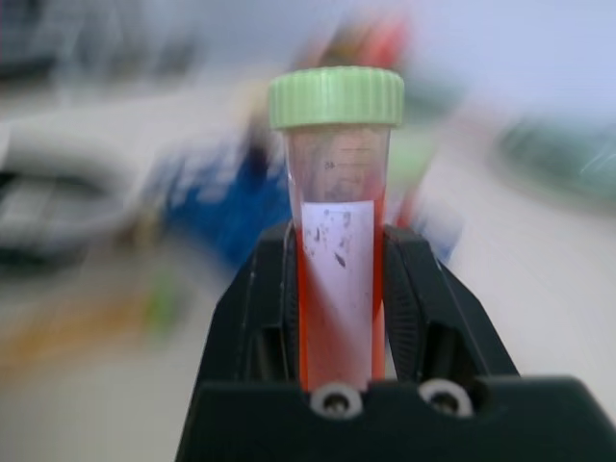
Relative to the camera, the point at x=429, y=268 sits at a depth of three inches.
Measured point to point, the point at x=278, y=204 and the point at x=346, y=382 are eight inches apart.
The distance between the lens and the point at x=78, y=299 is eleven inches.
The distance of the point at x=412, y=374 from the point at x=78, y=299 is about eleven inches.
